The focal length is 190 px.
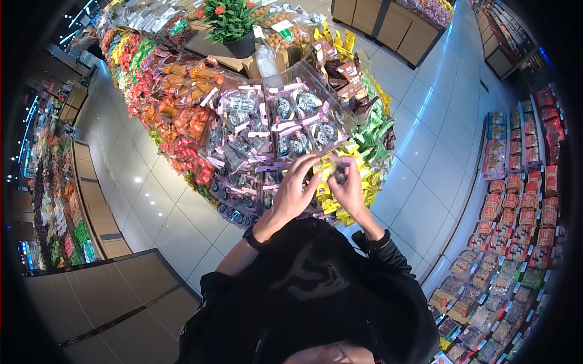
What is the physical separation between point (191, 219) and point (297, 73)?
1.859 metres

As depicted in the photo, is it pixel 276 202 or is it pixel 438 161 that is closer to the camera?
pixel 276 202

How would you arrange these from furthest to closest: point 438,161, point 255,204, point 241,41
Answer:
point 438,161 → point 255,204 → point 241,41

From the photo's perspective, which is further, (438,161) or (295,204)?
(438,161)

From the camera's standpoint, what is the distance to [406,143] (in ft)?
14.224

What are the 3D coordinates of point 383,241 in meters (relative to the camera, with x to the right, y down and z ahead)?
(0.242, 0.155, 0.415)

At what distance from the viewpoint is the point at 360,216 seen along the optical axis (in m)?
0.409

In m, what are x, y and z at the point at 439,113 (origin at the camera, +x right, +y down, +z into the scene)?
(1.919, -0.870, 1.678)

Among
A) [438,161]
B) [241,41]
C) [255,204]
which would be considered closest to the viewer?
[241,41]

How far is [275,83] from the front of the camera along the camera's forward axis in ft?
1.636

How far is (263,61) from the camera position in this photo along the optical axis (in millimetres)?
407

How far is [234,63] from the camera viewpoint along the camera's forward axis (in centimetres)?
44.8

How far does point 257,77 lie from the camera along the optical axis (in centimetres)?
49.3

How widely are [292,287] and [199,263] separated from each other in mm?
1854

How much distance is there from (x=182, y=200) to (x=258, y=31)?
1927mm

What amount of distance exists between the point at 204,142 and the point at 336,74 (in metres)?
0.453

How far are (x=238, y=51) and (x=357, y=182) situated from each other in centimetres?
45.4

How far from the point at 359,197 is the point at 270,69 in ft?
1.317

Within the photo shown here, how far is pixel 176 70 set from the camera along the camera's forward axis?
47.9 centimetres

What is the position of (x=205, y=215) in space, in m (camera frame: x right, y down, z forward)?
(-0.865, 0.347, 1.766)

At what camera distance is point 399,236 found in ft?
5.161

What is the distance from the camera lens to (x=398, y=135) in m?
4.082

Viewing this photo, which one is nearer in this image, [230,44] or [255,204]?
[230,44]
